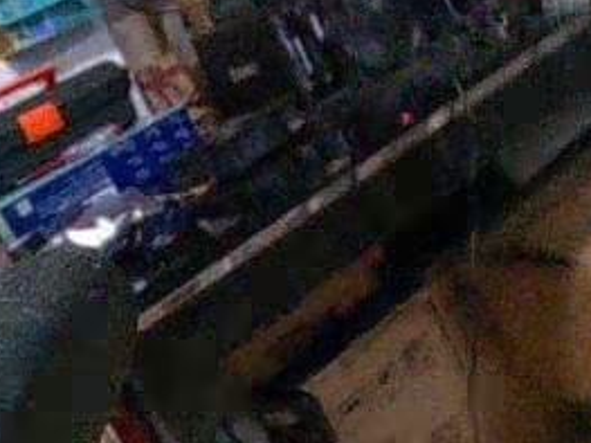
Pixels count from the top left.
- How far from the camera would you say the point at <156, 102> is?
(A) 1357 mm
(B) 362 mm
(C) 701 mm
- (A)
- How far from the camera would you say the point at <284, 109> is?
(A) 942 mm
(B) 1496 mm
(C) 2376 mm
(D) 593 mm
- (A)
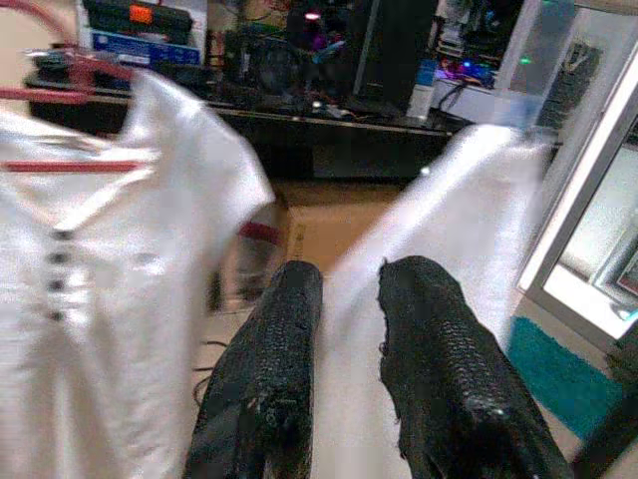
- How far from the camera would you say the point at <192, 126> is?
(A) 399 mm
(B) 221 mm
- (A)
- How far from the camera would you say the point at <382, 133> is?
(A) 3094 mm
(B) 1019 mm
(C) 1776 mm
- (B)
